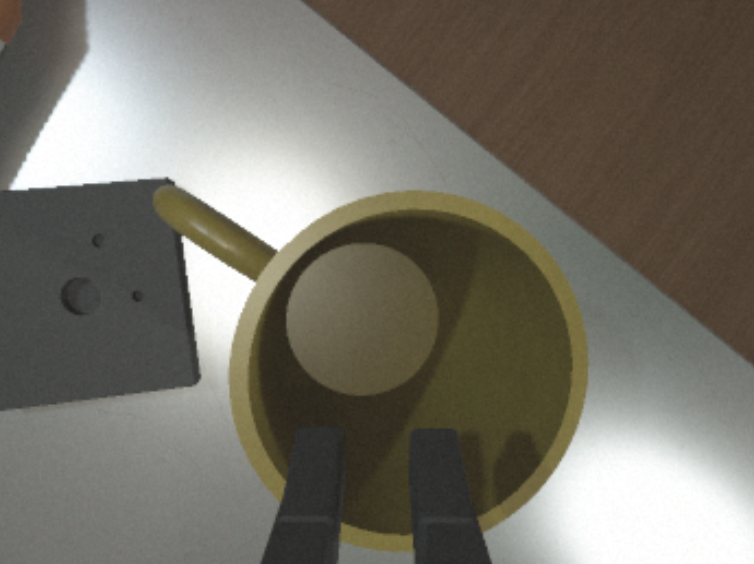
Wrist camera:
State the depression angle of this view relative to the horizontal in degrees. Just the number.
81
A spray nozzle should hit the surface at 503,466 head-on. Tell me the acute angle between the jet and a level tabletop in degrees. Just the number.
0
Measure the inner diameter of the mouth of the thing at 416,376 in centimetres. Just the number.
8
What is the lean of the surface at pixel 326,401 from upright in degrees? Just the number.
8
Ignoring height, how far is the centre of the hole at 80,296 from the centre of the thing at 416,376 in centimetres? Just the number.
12
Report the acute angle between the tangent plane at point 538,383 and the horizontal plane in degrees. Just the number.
89
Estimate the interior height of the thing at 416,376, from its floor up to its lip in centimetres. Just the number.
11
